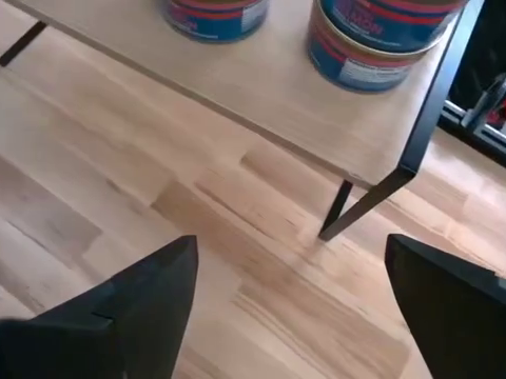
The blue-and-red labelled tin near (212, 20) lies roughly 17.5 centimeters from the fingertips.
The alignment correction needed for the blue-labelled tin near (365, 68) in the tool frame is 5.2 centimeters to the right and 5.2 centimeters up.
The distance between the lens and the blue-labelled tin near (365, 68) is 21.3 centimeters.
